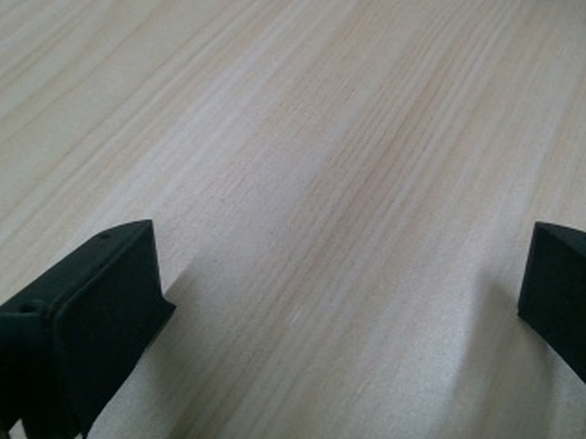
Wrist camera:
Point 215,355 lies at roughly 94 millimeters from the camera.
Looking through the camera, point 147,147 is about 122 millimeters away.
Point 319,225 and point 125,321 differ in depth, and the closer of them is point 125,321.
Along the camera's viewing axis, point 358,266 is 103 millimeters out.
